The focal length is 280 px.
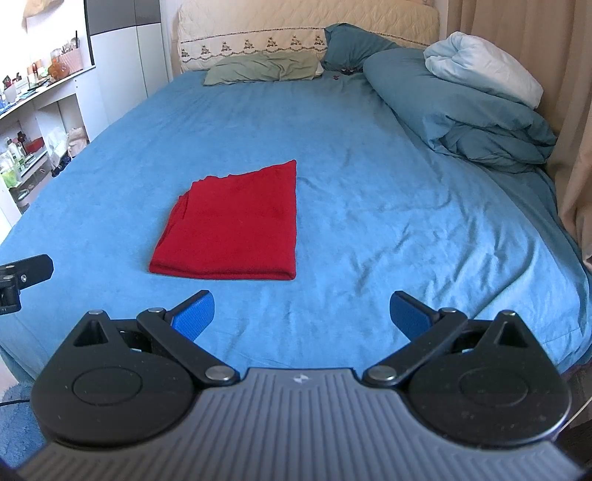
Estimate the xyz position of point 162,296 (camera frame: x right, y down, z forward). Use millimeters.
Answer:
(-205, 91, 369)

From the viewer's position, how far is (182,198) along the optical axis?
0.53 m

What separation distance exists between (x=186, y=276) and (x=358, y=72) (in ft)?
4.94

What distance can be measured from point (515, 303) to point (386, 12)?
180.0cm

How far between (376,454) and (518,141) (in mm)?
948

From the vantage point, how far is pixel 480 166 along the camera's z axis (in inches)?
26.26

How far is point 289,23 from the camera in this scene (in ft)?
4.43

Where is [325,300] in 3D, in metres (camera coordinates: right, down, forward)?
(0.034, 0.090, 0.376)

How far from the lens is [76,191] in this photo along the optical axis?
59.3 cm

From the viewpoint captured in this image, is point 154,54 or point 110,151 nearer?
point 110,151

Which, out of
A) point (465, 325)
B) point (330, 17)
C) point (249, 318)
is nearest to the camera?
point (465, 325)

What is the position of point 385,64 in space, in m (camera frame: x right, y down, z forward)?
(0.385, -0.776, 1.035)

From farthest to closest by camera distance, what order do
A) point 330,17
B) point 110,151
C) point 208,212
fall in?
point 330,17
point 110,151
point 208,212

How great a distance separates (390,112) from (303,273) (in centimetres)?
84.7

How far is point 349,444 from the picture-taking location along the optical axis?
1.52 inches

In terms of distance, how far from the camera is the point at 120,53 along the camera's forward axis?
1.02 m

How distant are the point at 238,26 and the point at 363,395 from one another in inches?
76.61

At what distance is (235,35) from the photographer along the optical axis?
1394 millimetres

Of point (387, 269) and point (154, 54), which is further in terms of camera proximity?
point (154, 54)

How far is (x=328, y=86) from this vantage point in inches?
50.66

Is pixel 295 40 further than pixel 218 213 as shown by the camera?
Yes

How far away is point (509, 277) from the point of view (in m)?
0.39

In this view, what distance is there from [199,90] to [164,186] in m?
1.03
